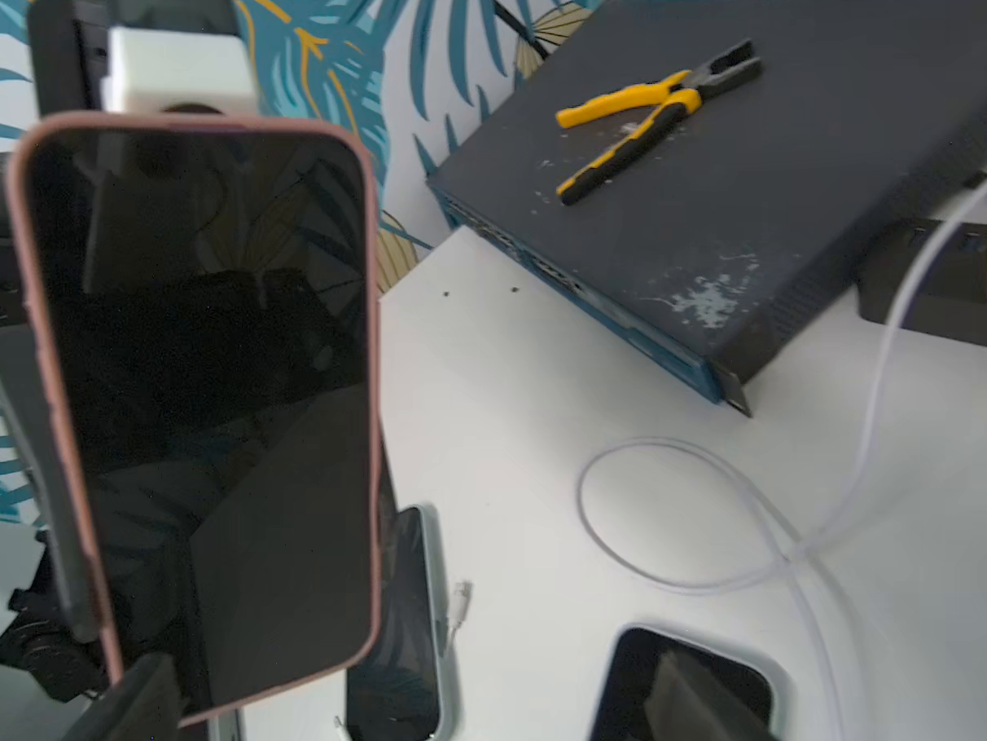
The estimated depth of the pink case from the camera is 10.2 centimetres.
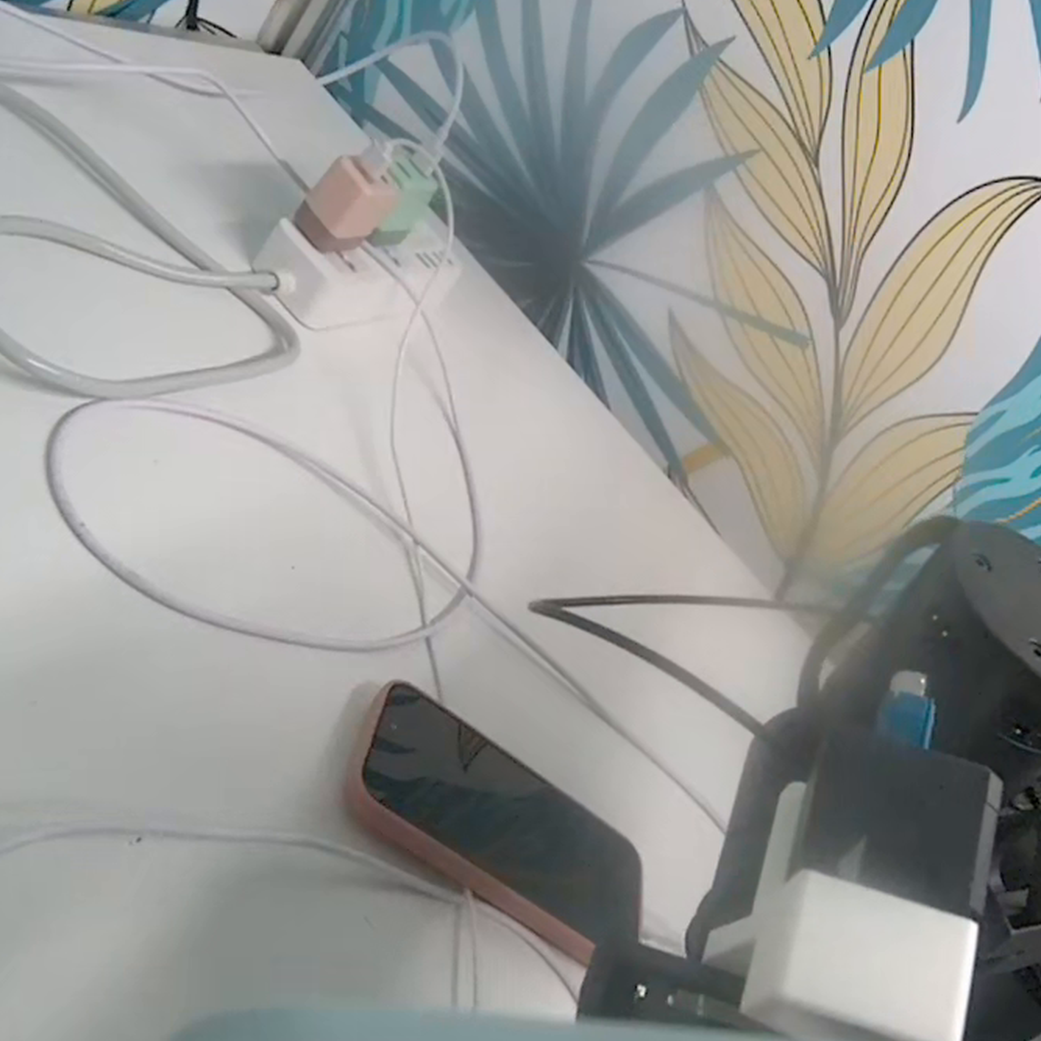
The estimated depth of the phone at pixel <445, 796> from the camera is 44.2 centimetres.
